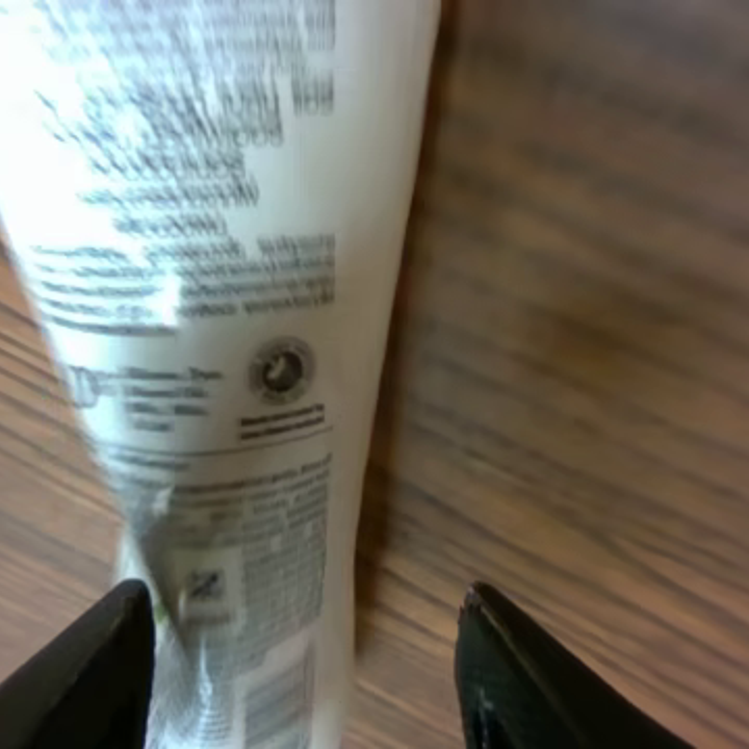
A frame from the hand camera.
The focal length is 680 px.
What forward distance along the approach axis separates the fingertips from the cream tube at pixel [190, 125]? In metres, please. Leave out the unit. 0.007
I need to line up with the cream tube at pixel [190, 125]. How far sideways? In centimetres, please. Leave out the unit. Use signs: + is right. -1.2
